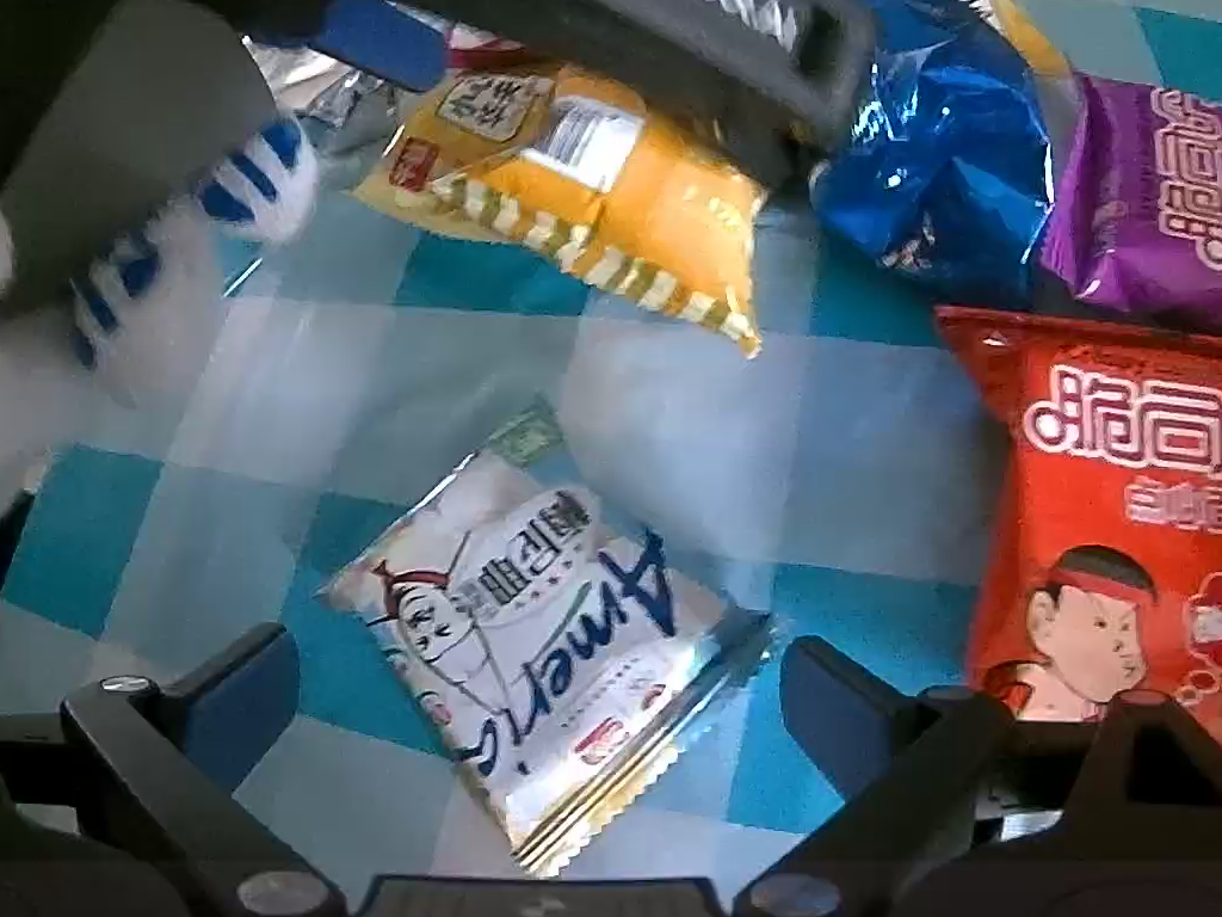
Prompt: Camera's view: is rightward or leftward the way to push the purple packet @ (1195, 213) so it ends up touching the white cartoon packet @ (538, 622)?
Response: Leftward

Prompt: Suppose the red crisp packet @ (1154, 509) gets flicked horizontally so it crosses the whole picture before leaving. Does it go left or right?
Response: Left

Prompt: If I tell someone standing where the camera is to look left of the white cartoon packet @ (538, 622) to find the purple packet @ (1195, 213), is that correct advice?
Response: No

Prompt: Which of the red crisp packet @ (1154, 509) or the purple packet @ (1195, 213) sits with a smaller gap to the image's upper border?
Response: The purple packet

